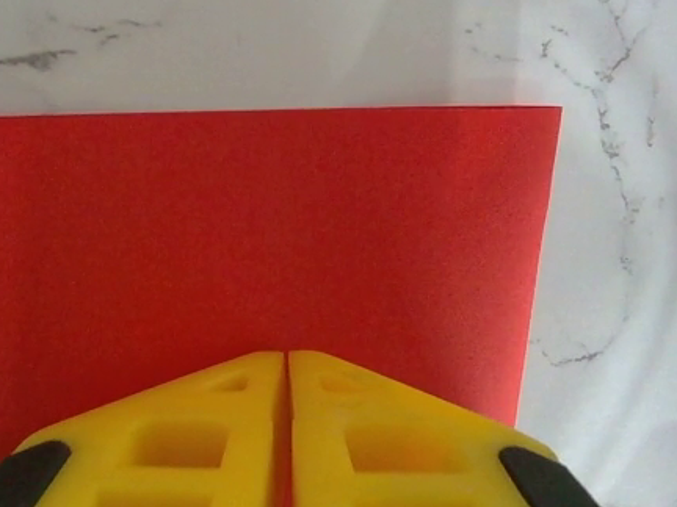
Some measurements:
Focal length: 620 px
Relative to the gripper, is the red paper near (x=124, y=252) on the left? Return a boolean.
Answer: true
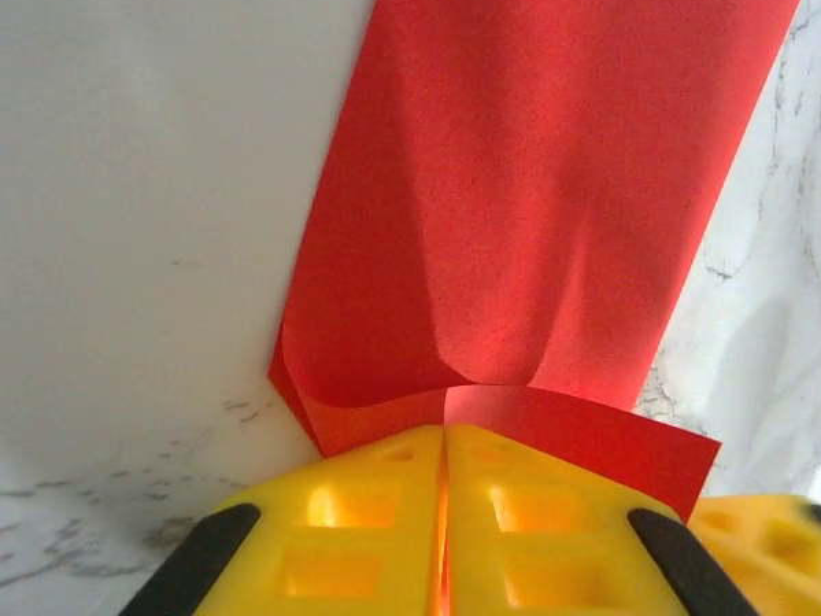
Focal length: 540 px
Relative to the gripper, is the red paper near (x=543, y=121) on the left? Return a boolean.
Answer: false
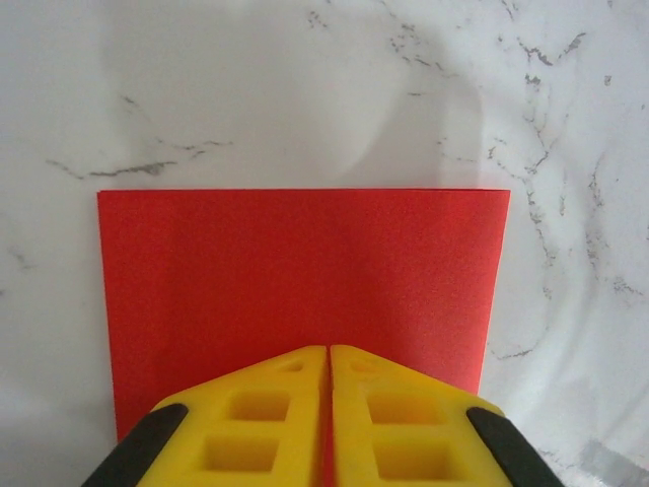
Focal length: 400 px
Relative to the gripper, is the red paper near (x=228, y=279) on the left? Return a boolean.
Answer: true
